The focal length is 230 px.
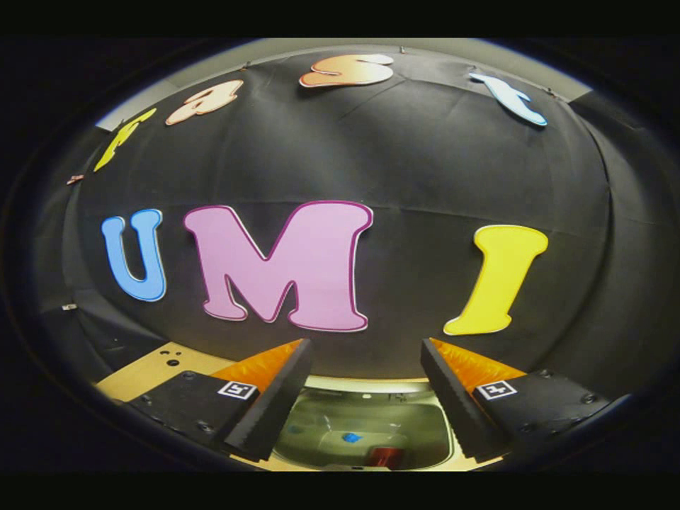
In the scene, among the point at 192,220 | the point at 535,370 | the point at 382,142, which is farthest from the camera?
the point at 535,370

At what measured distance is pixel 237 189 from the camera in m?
0.34

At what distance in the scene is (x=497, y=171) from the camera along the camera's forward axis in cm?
28.6

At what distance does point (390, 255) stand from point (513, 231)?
0.774 ft

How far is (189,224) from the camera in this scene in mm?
368

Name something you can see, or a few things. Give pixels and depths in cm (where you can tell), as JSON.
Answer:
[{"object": "black cloth wall", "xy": [409, 163], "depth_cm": 30.5}, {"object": "open garbage bin", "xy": [367, 435]}]

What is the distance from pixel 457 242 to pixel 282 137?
0.36 metres

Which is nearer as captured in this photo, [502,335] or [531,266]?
[531,266]

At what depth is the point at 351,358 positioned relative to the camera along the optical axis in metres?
0.45

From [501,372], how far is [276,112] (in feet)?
1.55

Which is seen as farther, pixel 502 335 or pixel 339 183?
pixel 502 335

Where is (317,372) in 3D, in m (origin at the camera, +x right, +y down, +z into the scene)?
(-0.065, 0.335, 0.494)

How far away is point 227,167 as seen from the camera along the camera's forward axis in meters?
0.34

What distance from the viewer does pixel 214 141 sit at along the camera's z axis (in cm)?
33.2

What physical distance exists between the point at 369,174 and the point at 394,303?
254mm

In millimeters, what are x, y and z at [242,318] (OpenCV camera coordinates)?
(-213, 151, 432)

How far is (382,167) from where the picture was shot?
12.32 inches

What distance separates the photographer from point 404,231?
13.28 inches
